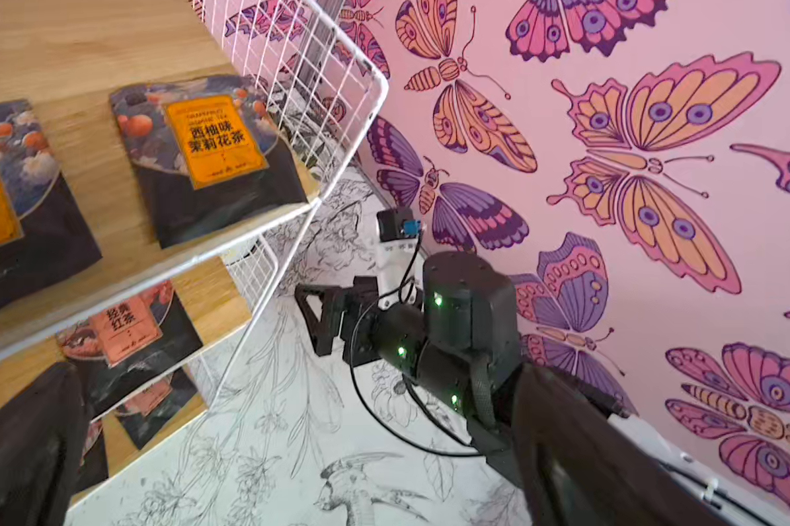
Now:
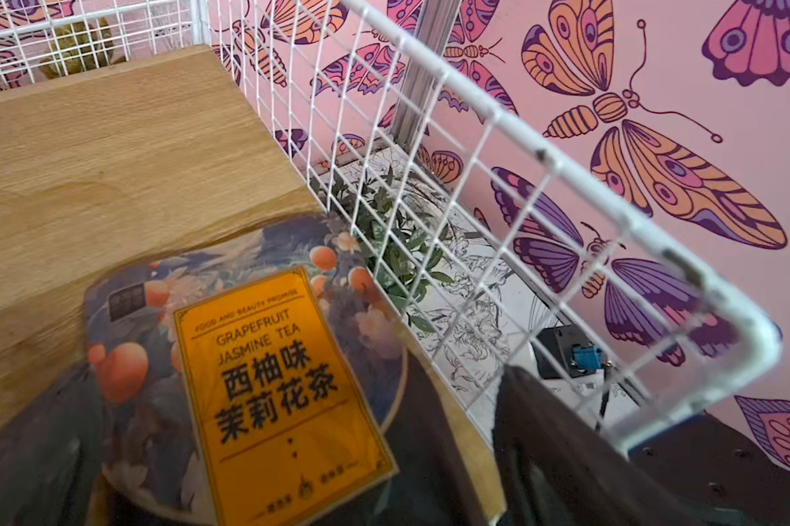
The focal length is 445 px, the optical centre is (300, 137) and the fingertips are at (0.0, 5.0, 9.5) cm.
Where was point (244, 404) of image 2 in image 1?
[201, 141]
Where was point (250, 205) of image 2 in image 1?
[199, 67]
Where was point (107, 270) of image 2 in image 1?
[119, 87]
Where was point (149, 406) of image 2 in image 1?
[155, 138]
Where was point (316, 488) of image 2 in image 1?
[233, 169]
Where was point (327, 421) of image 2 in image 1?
[239, 150]
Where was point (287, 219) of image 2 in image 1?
[221, 76]
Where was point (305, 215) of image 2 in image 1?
[231, 75]
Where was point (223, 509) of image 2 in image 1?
[193, 172]
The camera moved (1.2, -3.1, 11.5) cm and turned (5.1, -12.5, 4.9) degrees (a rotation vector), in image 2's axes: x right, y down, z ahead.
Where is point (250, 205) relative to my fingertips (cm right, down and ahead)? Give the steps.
Match in image 1: (199, 67)
Lens distortion: small, but non-square pixels can throw off triangulation
Depth ~ 14.2 cm
Right of the camera ~ -1.6 cm
Down from the camera ~ 2.0 cm
From the fingertips = (right, down, depth) - fingertips = (-1.6, 2.0, 14.2) - (0.0, 5.0, 9.5) = (-1.6, -3.0, 4.7) cm
Between the fingers? no
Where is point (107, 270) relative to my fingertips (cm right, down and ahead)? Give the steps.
Match in image 1: (119, 87)
Lens distortion: small, but non-square pixels can throw off triangulation
Depth ~ 12.2 cm
Right of the camera ~ -5.3 cm
Down from the camera ~ 3.4 cm
From the fingertips = (right, down, depth) - fingertips = (-5.3, 3.4, 12.2) - (0.0, 5.0, 9.5) = (-5.3, -1.6, 2.7) cm
Between the fingers? no
